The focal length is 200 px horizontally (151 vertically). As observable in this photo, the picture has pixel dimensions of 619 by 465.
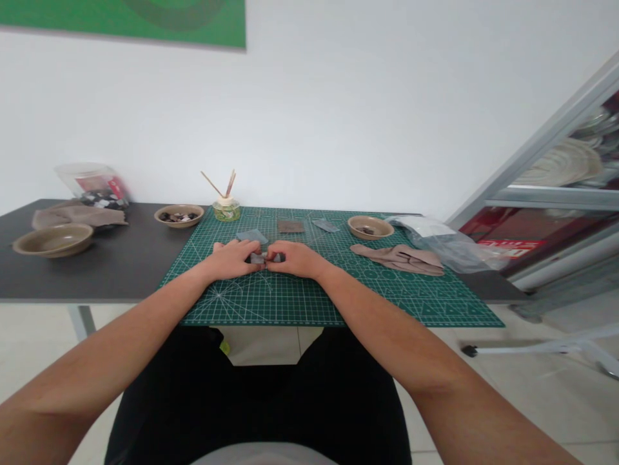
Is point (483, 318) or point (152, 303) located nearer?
point (152, 303)

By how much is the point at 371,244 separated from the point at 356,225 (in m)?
0.08

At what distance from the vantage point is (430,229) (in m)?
0.55

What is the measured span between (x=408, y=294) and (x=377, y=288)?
0.187 ft

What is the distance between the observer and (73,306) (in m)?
0.58

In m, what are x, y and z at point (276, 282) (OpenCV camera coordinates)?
(-0.063, 0.126, 0.375)

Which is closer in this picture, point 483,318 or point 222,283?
point 222,283

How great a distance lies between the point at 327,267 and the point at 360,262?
0.413ft

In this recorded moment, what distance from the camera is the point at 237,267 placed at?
332 mm

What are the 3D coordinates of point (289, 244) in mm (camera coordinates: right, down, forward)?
(-40, 30, 388)

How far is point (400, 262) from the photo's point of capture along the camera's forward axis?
46.4cm

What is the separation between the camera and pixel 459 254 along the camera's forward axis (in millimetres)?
528

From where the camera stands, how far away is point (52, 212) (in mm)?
378

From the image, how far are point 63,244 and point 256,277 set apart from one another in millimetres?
419

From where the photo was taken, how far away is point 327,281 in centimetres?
34.9

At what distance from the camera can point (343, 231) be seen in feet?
1.86

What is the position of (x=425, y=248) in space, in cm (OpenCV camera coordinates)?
(26.9, 5.0, 52.2)

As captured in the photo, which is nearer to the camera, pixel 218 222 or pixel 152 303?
pixel 152 303

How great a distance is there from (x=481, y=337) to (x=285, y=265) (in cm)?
137.7

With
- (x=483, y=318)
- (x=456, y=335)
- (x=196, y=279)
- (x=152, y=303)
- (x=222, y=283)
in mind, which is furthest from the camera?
(x=456, y=335)

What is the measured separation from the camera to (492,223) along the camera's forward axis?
1610 mm

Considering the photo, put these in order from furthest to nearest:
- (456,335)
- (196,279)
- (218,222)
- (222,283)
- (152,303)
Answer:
(456,335)
(218,222)
(222,283)
(196,279)
(152,303)

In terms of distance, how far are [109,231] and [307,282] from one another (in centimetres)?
48.5
